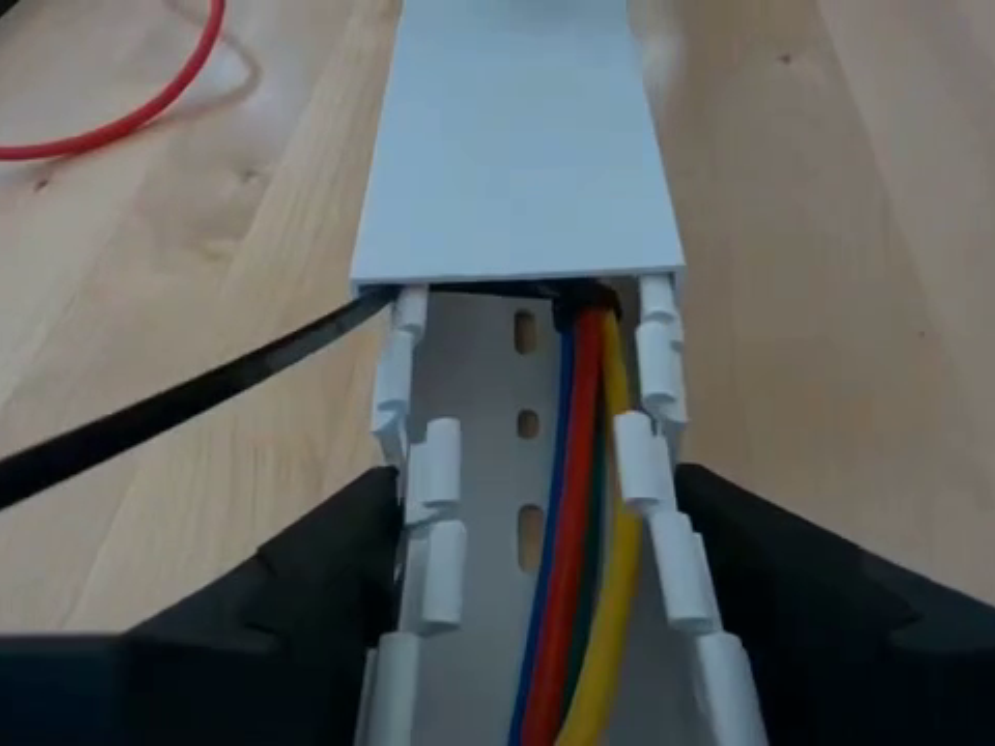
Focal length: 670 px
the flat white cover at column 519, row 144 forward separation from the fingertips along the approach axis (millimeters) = 36
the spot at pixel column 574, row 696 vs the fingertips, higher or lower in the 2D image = lower
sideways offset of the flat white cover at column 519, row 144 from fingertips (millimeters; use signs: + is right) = -3
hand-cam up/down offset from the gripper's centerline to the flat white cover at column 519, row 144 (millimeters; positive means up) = 54
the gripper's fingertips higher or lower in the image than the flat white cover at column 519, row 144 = lower
